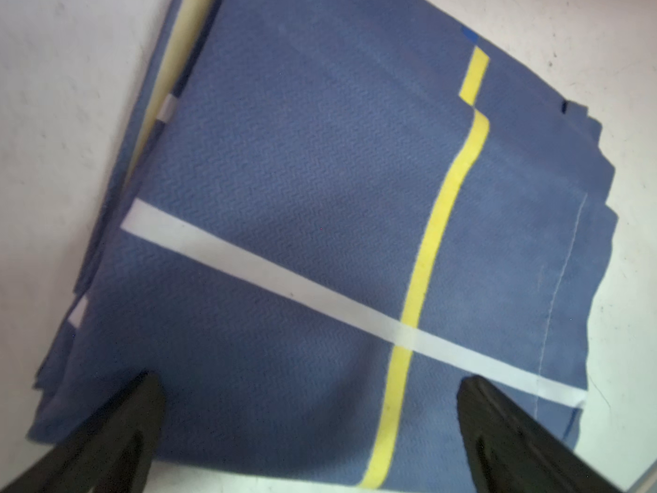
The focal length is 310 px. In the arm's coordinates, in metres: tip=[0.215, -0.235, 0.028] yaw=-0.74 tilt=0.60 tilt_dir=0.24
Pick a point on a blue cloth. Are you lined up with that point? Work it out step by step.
Blue cloth: at (305, 149)
Where the gripper would land if lowered vertically: (297, 377)
Offset right in the picture ≈ 0.003 m
Offset up in the picture ≈ 0.072 m
Picture right, in the arm's axes = (cos(yaw), sin(yaw)) = (cos(-0.74), sin(-0.74)) = (0.738, -0.674)
Picture up, in the arm's axes = (-sin(yaw), cos(yaw)) = (0.674, 0.738)
Move = offset right × picture right + offset up × picture up = 0.003 × (0.738, -0.674) + 0.072 × (0.674, 0.738) = (0.051, 0.051) m
Goal = tip + move = (0.215, -0.235) + (0.051, 0.051) = (0.266, -0.184) m
Length of the move = √(0.051² + 0.051²) = 0.072 m
Lined up (within 0.02 m)? 0.072 ≥ 0.02, so no
